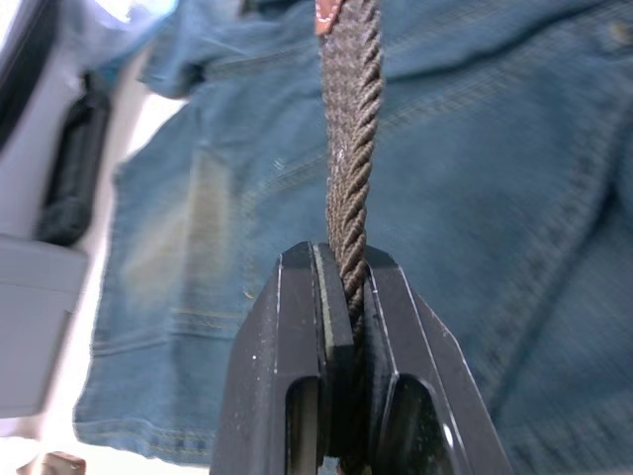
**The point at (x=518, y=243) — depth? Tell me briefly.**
In camera coordinates, the point at (x=518, y=243) has a depth of 12.6 centimeters.

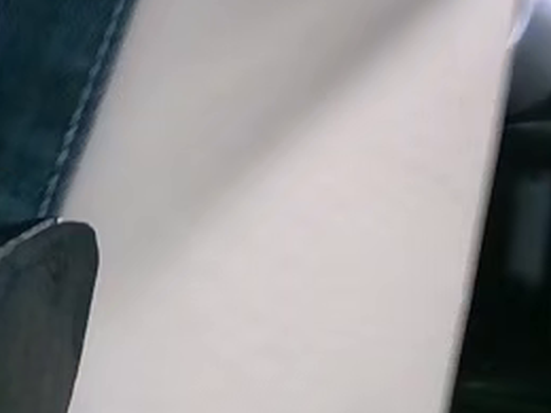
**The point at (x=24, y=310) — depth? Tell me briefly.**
In camera coordinates, the point at (x=24, y=310) has a depth of 7.9 centimeters.

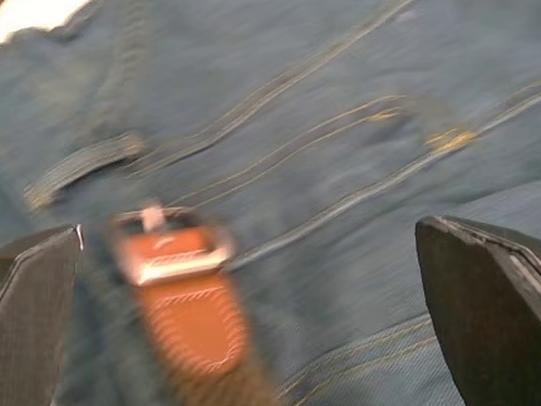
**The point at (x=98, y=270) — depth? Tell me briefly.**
In camera coordinates, the point at (x=98, y=270) has a depth of 17.2 centimeters.

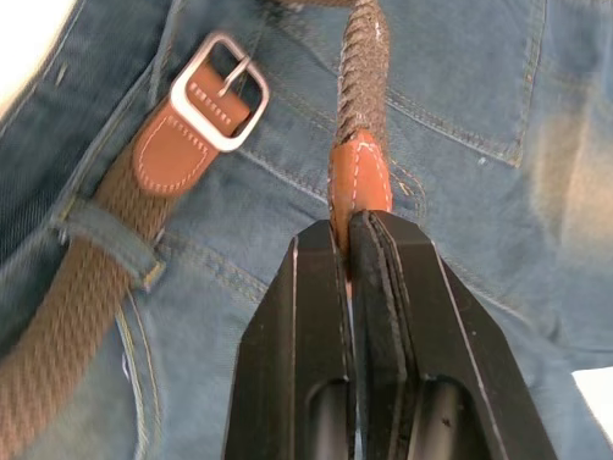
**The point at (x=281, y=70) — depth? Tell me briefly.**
In camera coordinates, the point at (x=281, y=70) has a depth of 21.5 centimeters.

